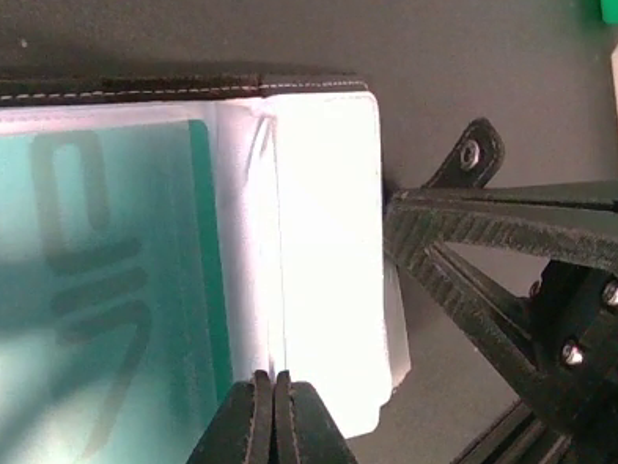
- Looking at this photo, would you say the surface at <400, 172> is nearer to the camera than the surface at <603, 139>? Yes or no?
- yes
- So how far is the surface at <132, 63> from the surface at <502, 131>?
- 19.8 cm
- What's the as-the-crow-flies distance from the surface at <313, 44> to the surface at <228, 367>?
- 9.5 cm
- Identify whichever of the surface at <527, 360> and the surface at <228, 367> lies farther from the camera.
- the surface at <527, 360>
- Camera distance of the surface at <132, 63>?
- 12.6 cm
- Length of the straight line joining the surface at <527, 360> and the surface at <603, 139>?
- 28.3 cm
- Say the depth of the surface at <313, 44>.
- 17.3 cm
